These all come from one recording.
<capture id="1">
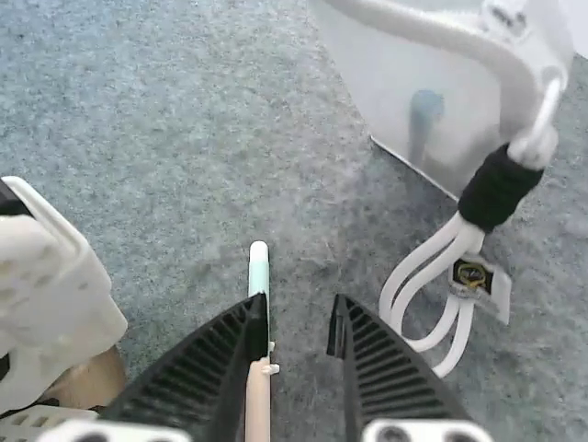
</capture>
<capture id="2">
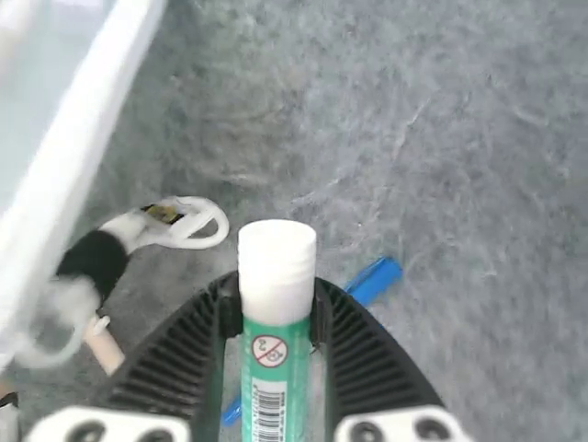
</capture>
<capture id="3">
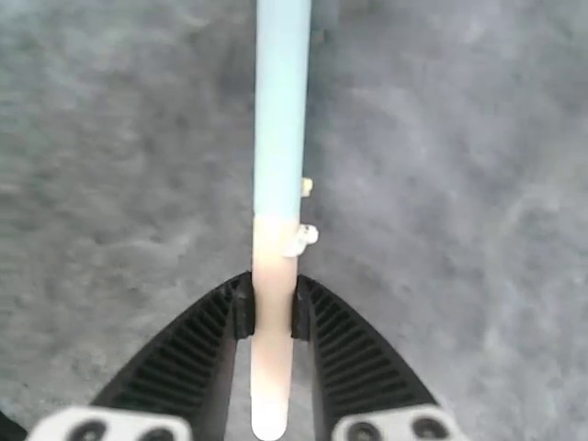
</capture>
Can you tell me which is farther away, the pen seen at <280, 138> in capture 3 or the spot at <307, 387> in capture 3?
The spot at <307, 387> in capture 3.
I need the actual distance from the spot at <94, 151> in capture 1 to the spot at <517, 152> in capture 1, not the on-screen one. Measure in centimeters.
28.3cm.
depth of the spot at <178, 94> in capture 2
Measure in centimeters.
22.1cm.
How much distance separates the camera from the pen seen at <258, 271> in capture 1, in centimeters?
25.1cm.
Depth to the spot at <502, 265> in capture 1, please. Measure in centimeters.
26.7cm.
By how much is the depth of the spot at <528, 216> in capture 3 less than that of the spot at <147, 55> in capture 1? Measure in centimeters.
25.4cm.
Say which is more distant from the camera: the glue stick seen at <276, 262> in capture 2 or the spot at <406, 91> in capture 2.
The spot at <406, 91> in capture 2.
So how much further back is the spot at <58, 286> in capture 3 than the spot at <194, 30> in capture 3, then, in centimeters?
3.0cm.
